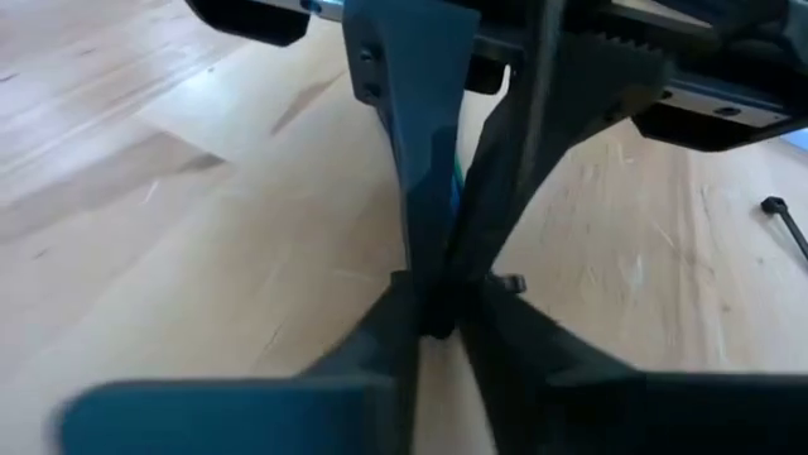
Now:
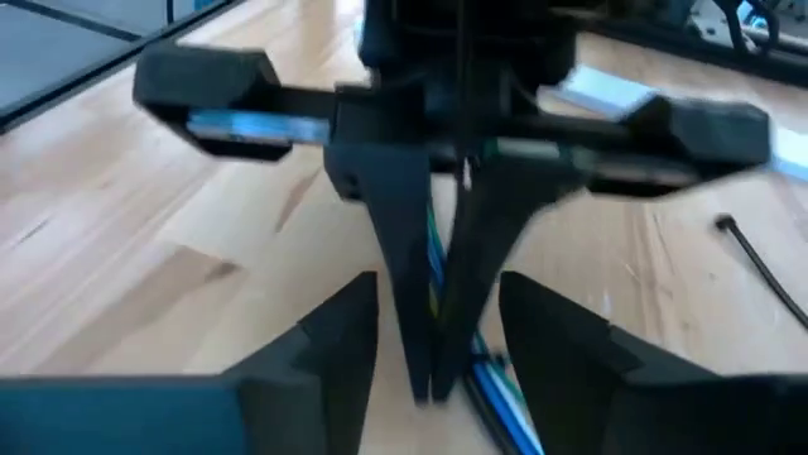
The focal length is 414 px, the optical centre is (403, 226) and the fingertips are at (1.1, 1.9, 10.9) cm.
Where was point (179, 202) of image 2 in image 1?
[169, 84]
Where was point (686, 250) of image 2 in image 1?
[732, 230]
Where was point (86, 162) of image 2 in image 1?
[67, 24]
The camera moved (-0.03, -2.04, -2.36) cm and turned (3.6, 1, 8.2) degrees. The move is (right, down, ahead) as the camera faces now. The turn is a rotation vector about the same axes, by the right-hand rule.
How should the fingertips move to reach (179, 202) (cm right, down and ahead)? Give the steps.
Match in image 1: (169, 84)
Lens distortion: small
Without the rotation = (169, 84) rotated by (-3.6, -1, -8.2) degrees = (147, 146)
Shift in y = 146 - 202 = -56 px
Pixels from centre = 146 - 226 = -80 px
Depth = (focal length * move down - pixels from centre * move ahead) / shift = (414 * (-2.04) - (-80) * (-2.36)) / (-56) = (-844.56 - 188.8) / (-56) = -1033.36 / (-56) = 18.5 cm
Right of the camera = (x - centre x) * depth / focal length = (179 - 403) * 18.5 / 414 = -10.0 cm
Down from the camera = (y - centre y) * depth / focal length = (202 - 226) * 18.5 / 414 = -1.1 cm
From the fingertips = (right, down, depth) - fingertips = (-10.0, -1.1, 18.5) - (1.1, 1.9, 10.9) = (-11.1, -3.0, 7.6) cm
Between the fingers? no
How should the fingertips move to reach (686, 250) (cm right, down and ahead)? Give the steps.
Match in image 1: (732, 230)
Lens distortion: small
Without the rotation = (732, 230) rotated by (-3.6, -1, -8.2) degrees = (719, 210)
Shift in y = 210 - 250 = -40 px
Pixels from centre = 210 - 226 = -16 px
Depth = (focal length * move down - pixels from centre * move ahead) / shift = (414 * (-2.04) - (-16) * (-2.36)) / (-40) = (-844.56 - 37.76) / (-40) = -882.32 / (-40) = 22.1 cm
Right of the camera ≈ 15.3 cm
Down from the camera ≈ 1.3 cm
From the fingertips = (right, down, depth) - fingertips = (15.3, 1.3, 22.1) - (1.1, 1.9, 10.9) = (14.2, -0.6, 11.2) cm
Between the fingers? no
